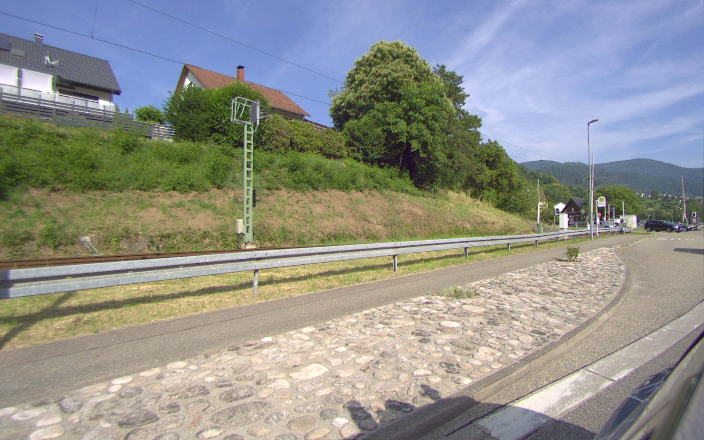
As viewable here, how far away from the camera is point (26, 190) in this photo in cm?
1550

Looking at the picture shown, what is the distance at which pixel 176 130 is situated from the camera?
2431 cm

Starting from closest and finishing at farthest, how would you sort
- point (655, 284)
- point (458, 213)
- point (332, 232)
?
point (655, 284) → point (332, 232) → point (458, 213)

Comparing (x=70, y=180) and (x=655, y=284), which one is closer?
(x=655, y=284)

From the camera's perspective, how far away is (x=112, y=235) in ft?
48.1

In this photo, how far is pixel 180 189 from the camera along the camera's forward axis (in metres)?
19.6

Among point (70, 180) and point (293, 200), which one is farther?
point (293, 200)

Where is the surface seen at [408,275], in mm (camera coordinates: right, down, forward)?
(1498, 1409, 8911)

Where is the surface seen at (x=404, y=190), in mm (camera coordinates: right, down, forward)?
(5012, -2136, 31845)

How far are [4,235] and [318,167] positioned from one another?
60.4 ft

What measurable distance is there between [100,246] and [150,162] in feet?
24.0

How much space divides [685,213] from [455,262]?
3571 inches

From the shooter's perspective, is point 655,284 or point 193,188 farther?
point 193,188

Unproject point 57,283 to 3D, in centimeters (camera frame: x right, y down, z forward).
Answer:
(-344, 77, 432)

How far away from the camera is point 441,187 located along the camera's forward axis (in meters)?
41.2

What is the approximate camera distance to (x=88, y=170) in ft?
57.0

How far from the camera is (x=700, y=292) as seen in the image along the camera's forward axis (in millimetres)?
7391

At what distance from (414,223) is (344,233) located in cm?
756

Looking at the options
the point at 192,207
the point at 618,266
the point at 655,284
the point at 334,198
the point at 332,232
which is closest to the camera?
the point at 655,284

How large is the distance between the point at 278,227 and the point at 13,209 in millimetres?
10917

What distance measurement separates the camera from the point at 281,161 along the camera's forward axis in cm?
2689

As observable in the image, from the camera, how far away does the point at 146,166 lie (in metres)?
19.8

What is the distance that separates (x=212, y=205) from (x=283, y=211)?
4.14 metres
